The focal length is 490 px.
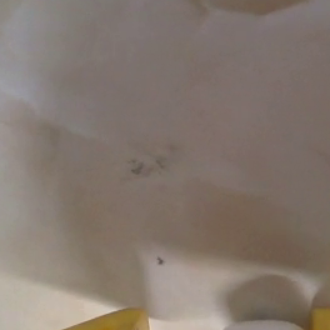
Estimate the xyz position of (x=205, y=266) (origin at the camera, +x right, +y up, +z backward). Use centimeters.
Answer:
(0.8, -1.9, -9.2)

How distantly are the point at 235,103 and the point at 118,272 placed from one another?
4.3 centimetres

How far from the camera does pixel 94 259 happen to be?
0.099 meters

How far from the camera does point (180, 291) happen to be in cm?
9.6

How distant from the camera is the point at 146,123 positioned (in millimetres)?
82

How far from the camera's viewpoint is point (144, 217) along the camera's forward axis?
9.1cm

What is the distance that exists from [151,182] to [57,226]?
0.023 meters

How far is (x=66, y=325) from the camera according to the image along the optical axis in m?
0.110

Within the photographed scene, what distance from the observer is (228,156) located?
0.080 meters

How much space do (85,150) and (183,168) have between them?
18mm

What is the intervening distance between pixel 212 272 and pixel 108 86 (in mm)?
39

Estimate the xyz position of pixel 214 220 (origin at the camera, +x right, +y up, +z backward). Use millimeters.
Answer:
(9, -10, -86)

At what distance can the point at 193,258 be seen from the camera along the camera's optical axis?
92 millimetres

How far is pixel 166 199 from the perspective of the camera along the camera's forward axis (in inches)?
3.44

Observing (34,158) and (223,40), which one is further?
(34,158)

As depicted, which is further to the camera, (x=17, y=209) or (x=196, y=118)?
(x=17, y=209)

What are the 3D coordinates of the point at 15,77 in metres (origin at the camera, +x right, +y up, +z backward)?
(-0.025, 0.015, -0.085)

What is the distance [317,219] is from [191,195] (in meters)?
0.022

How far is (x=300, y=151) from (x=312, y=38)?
0.059 feet

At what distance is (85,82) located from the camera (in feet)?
0.268
